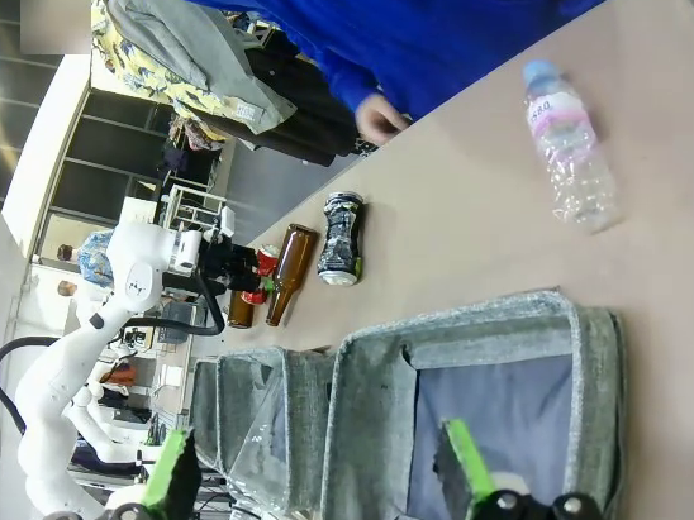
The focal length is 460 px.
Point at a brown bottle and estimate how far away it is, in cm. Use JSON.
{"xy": [300, 238], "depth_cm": 80.3}
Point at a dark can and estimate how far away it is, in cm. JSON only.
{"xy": [340, 262], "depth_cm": 62.8}
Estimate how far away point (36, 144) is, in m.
4.353
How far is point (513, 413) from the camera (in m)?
0.356
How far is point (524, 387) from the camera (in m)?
0.349
